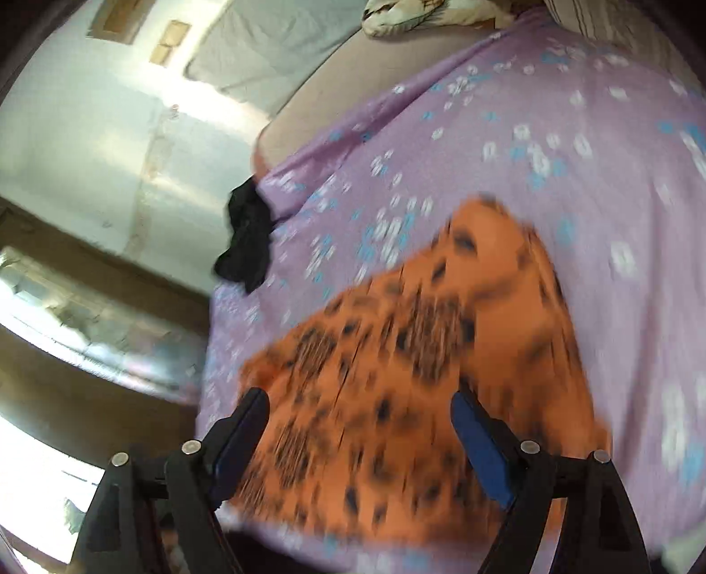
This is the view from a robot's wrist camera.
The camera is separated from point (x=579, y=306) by 13.3 cm.
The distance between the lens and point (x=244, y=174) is 86.2 cm.
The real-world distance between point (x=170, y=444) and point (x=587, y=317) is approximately 139.3 cm.
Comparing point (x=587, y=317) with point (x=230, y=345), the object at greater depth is point (x=230, y=345).
